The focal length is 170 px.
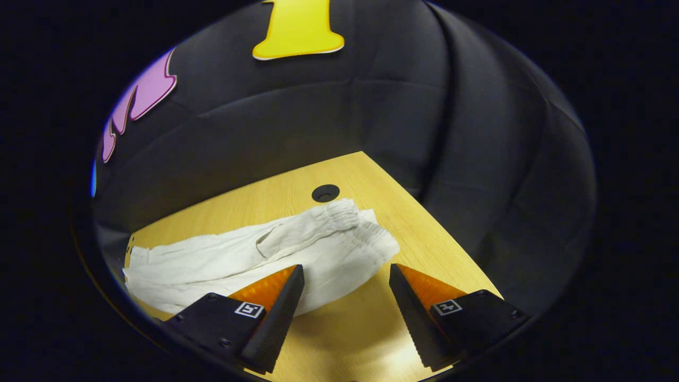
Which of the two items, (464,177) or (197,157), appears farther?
(464,177)

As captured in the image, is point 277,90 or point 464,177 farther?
point 464,177

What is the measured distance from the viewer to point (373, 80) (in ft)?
0.80

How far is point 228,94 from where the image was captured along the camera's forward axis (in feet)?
0.58

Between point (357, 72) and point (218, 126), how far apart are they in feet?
0.87

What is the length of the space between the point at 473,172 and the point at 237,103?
53.7 cm

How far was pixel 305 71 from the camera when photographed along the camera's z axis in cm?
19.9

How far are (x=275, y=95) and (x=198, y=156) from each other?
201 mm

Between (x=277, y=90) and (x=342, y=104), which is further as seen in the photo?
(x=342, y=104)

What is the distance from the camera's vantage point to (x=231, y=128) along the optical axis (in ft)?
0.76

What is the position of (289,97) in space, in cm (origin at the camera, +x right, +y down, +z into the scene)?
(-8.5, -18.5, 23.0)

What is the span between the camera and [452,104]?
281 mm

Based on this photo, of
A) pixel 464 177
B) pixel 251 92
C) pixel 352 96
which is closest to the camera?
pixel 251 92

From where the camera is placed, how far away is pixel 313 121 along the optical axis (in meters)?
0.29

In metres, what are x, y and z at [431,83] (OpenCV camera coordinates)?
(0.198, -0.277, 0.252)

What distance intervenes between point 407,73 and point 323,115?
0.669 ft

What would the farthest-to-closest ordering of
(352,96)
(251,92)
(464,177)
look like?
(464,177) → (352,96) → (251,92)

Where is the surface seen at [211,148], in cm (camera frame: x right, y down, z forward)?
(-24.7, -10.2, 24.6)

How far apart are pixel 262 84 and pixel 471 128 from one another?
437 mm

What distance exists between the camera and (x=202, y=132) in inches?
8.17

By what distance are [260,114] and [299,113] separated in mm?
70

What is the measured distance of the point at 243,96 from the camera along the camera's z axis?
195 millimetres

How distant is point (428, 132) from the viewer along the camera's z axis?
0.38m
